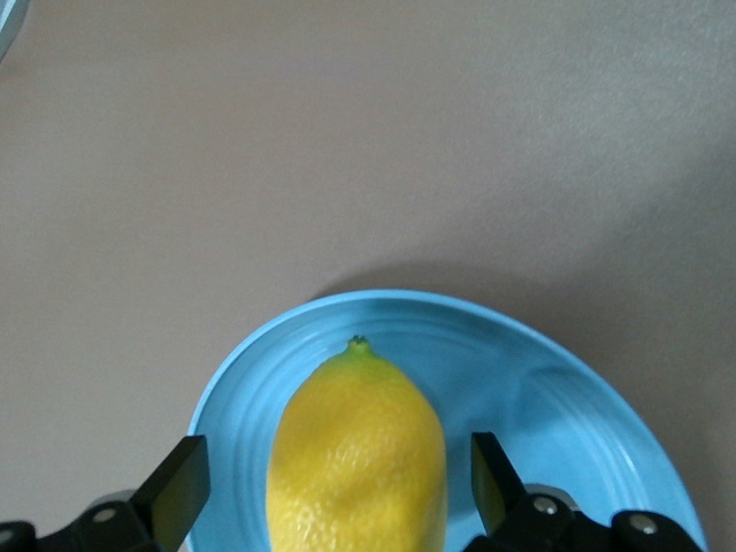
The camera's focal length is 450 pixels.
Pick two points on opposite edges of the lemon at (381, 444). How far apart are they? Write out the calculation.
Actual size: about 5.5 cm
Opposite edges: (273, 444), (444, 444)
Size in the image = 444 - 273 = 171 px
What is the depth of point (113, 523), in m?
0.099
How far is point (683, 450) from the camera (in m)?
0.153
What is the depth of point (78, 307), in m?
0.236
